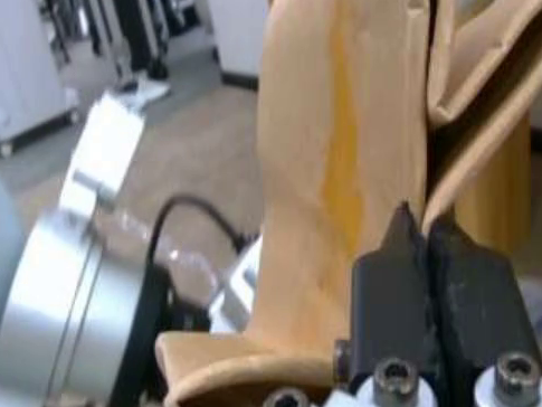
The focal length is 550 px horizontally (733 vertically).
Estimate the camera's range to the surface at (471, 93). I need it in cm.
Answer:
13.3 cm
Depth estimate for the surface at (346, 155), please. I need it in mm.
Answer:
162 mm
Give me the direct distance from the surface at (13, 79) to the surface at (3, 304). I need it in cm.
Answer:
241.0 cm
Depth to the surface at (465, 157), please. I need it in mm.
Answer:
133 mm
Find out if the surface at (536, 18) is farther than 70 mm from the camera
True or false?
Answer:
true
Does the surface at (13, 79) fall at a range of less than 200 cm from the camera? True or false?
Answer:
false
